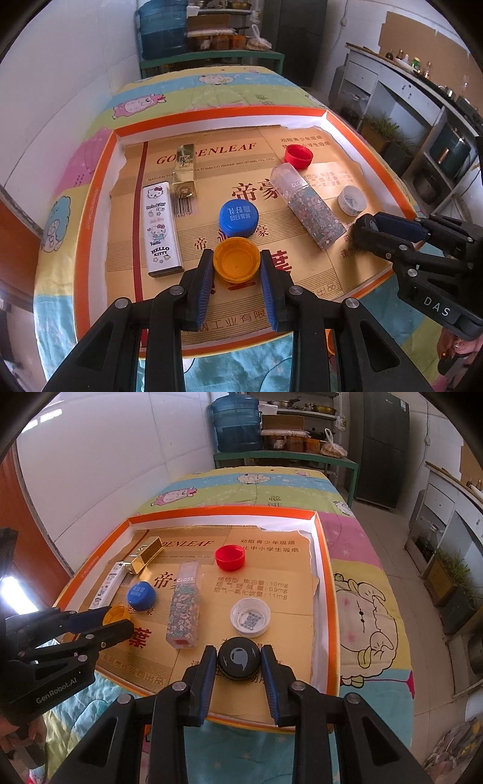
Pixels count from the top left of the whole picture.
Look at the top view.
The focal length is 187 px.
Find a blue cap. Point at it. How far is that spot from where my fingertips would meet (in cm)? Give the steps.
Where the fingertips would meet: at (238, 255), depth ≈ 13.1 cm
Blue cap: at (238, 218), depth ≈ 13.4 cm
Ahead = object depth − fingertip depth = 13.4 − 13.1 = 0.3 cm
Right of the fingertips ≈ 0.1 cm
Down from the fingertips ≈ -2.7 cm
Total distance = √(ahead² + right² + down²) = √(0.3² + 0.1² + (-2.7)²) = 2.7 cm
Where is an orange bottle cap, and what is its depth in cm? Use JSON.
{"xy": [237, 263], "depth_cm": 12.0}
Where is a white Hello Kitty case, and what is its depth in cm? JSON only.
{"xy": [162, 229], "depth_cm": 12.6}
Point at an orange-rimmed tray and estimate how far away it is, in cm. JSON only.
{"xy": [218, 119], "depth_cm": 21.2}
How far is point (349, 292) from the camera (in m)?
0.116
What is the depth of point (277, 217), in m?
0.152
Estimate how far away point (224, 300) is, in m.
0.113
